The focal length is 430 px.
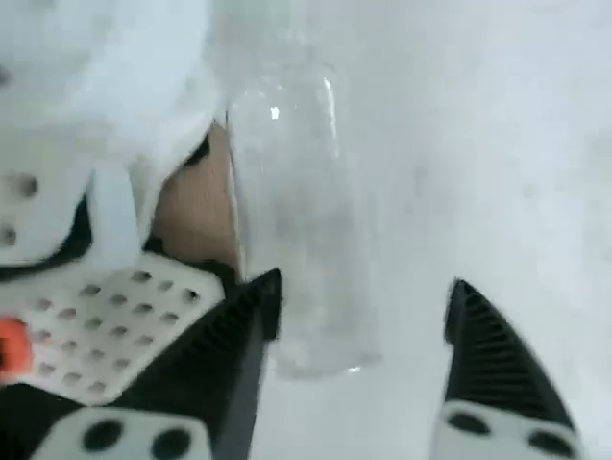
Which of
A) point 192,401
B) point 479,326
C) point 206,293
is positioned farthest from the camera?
point 206,293

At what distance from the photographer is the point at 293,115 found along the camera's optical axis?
0.17 meters

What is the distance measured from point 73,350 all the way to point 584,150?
200 mm

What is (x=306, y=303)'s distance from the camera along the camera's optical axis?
0.17 meters

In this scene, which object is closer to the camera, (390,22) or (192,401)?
(192,401)

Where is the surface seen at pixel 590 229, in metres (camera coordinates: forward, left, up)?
(0.161, -0.107, 0.000)

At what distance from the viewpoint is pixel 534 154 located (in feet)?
0.54

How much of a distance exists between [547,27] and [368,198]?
0.314 feet

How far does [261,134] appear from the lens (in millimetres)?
173

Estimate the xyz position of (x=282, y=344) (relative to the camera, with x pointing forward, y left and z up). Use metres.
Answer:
(0.171, 0.009, -0.045)

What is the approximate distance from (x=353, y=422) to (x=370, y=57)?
14.2 cm

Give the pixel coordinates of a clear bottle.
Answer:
(298, 212)

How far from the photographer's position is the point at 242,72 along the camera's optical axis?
174 mm

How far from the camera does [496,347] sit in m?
0.10

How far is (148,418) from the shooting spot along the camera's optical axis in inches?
2.97

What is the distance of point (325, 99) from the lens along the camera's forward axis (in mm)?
172

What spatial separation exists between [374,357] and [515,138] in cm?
10.0

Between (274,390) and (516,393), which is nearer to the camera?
(516,393)
